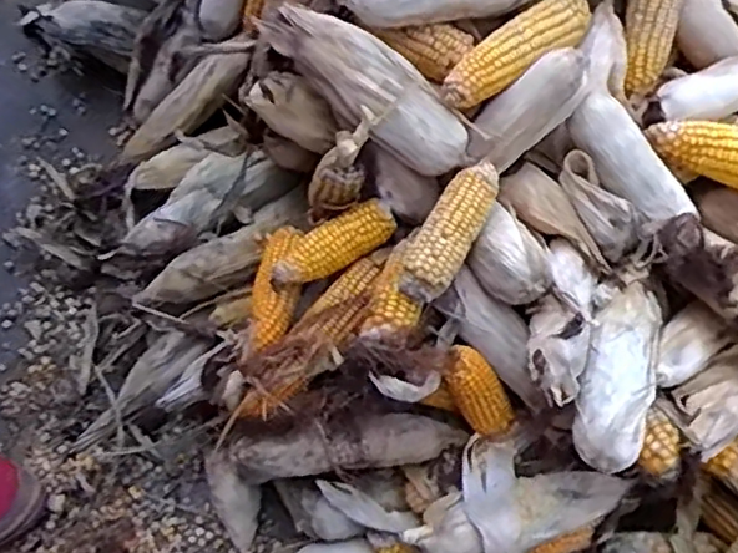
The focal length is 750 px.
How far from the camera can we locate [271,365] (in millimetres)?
627

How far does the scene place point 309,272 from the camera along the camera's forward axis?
668 mm

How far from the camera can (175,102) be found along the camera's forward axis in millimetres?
865

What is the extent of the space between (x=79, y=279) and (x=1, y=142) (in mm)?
235

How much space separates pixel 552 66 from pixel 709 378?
0.965ft

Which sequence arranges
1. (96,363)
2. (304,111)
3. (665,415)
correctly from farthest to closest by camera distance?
(96,363)
(304,111)
(665,415)

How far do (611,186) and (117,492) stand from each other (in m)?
0.551

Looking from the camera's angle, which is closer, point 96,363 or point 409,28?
point 409,28

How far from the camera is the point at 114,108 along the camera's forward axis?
37.54 inches

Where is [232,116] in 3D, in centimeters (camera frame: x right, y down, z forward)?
(-15.4, -18.1, 84.8)

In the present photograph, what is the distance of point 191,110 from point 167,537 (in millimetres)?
460

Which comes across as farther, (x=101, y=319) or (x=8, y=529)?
(x=101, y=319)

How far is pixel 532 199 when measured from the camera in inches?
26.33

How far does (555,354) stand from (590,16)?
1.085 ft

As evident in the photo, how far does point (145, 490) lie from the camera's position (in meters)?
0.751

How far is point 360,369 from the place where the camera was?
62.5 cm

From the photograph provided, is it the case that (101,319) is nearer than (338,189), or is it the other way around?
(338,189)

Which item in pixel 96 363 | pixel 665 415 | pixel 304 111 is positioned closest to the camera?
pixel 665 415

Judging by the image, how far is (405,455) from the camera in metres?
0.679

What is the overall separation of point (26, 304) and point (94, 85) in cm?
31.1

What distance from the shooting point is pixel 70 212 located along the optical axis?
2.802 feet

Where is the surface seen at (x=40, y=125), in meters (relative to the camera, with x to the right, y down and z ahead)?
(-0.413, -0.191, 0.943)

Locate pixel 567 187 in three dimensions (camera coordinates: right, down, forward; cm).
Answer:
(17.6, -7.9, 66.4)
